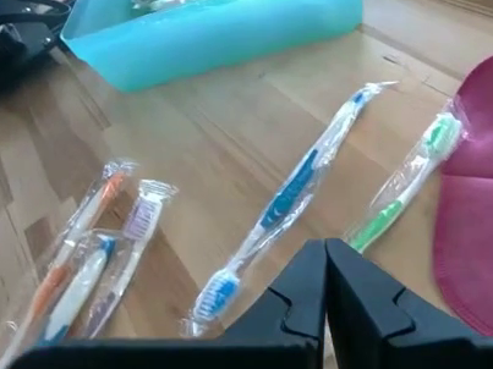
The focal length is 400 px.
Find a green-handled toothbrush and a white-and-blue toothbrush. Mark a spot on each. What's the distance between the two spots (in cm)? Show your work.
Green-handled toothbrush: at (443, 135), depth ≈ 23.7 cm
White-and-blue toothbrush: at (296, 192), depth ≈ 25.1 cm
Gap across the image ≈ 9.4 cm
Depth gap = 25.1 - 23.7 = 1.4 cm
Straight-line distance = √(gap across the image² + depth gap²) = √(9.4² + 1.4²) = 9.5 cm
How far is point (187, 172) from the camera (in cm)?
29.3
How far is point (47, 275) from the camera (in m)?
0.260
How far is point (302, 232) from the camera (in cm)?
23.9
